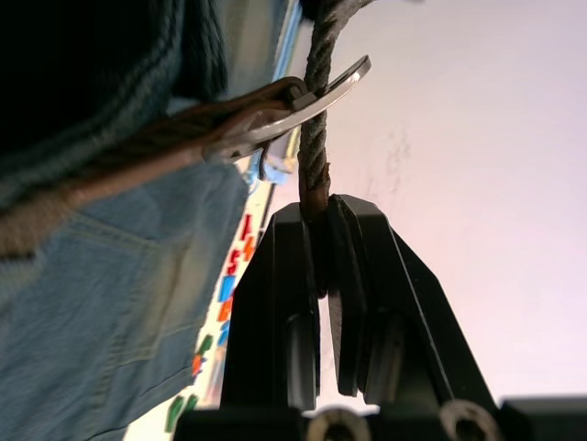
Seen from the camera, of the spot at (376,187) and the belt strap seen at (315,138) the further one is the spot at (376,187).
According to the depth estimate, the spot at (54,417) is 0.216 metres from the camera.
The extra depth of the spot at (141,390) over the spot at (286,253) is 0.245 metres.
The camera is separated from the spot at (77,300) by 0.209 metres.
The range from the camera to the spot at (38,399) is 0.199 metres.
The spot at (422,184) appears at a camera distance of 0.672 metres.
